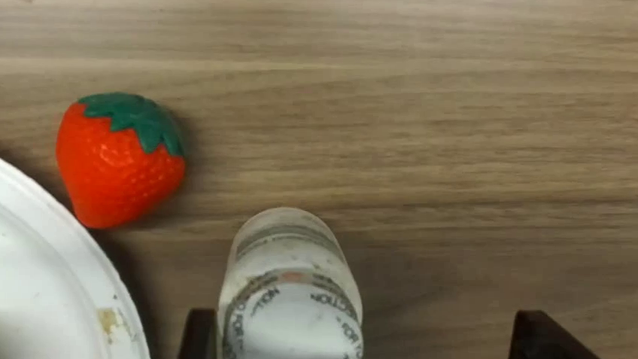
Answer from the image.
Someone sharing the camera's viewpoint is told to glance toward the white plate near x=2, y=211. With 12 o'clock straight ahead, should they glance nearer 3 o'clock or 9 o'clock? -> 9 o'clock
If a divider were set up midway between the sealed white pill bottle near x=292, y=309 and the toy strawberry near x=120, y=159, which compartment would the sealed white pill bottle near x=292, y=309 end up in, from the camera's view: right or left? -> right
